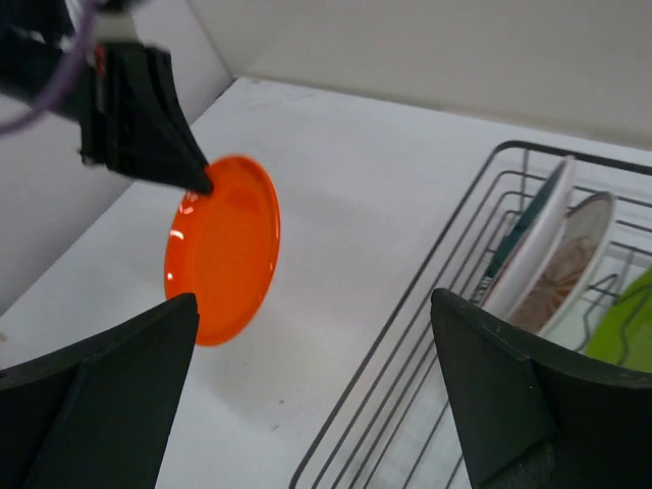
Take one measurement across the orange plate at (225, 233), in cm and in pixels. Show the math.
Real size ≈ 14.1 cm
Edge pixels: (198, 343), (245, 157)
Size in the image = sqrt((245 - 198)^2 + (343 - 157)^2) = 192 px
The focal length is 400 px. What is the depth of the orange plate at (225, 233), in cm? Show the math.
Depth = focal length * real size / size in the image = 400 * 14.1 / 192 = 29.4 cm
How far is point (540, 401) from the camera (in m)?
0.072
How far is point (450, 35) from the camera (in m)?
0.532
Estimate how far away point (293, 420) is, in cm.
43.6
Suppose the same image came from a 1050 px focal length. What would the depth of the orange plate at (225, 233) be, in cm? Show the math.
Depth = focal length * real size / size in the image = 1050 * 14.1 / 192 = 77.1 cm
